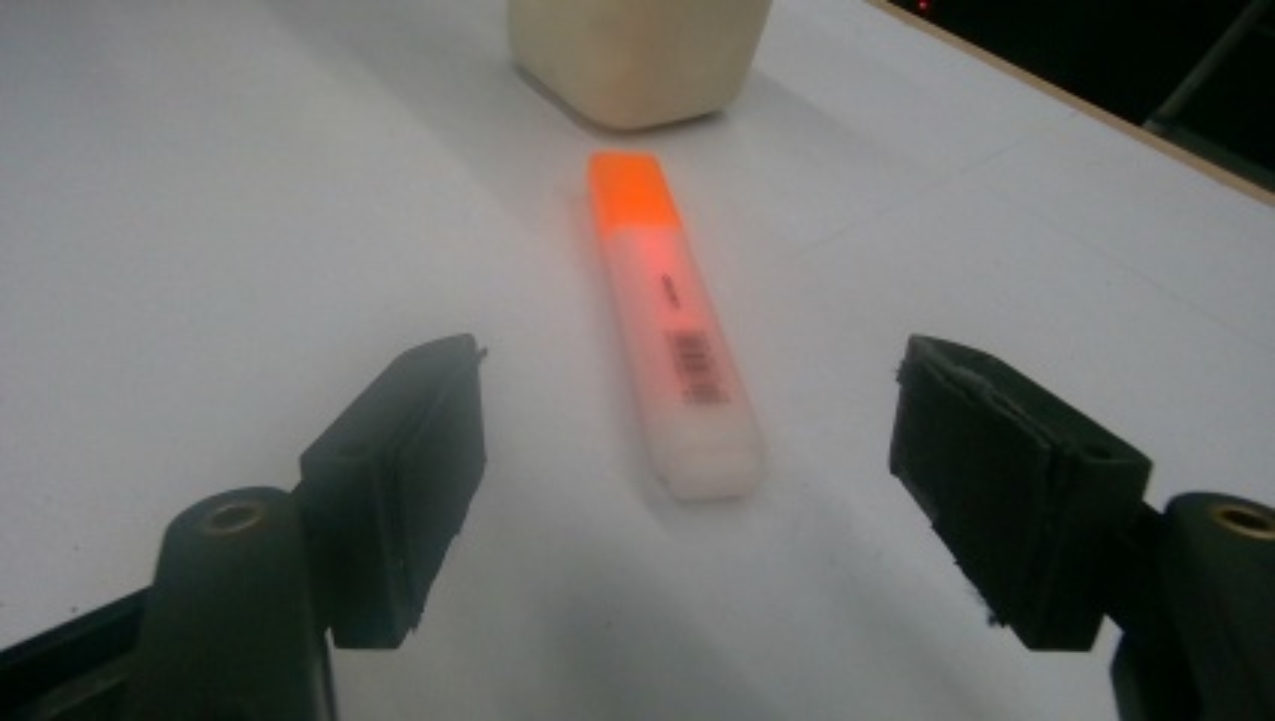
required jaw opening for the orange-capped highlighter: 2.3 centimetres
